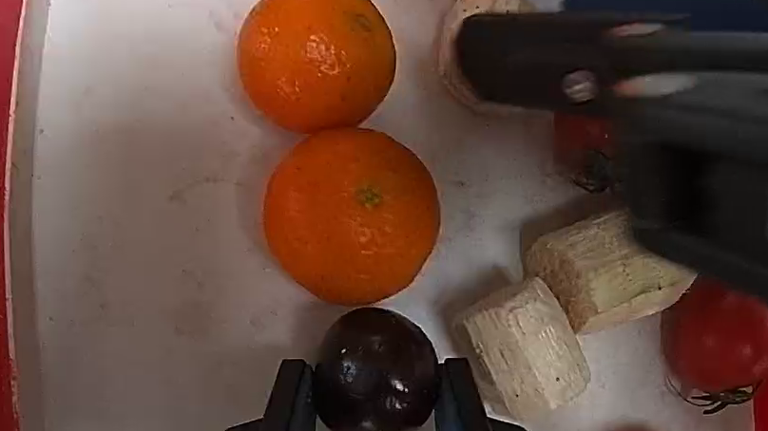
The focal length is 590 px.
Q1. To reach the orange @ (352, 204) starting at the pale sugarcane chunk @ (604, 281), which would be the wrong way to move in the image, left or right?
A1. right

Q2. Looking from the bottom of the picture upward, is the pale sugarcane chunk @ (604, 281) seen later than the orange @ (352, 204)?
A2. no

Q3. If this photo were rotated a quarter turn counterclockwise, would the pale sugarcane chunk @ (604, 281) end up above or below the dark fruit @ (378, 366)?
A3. above

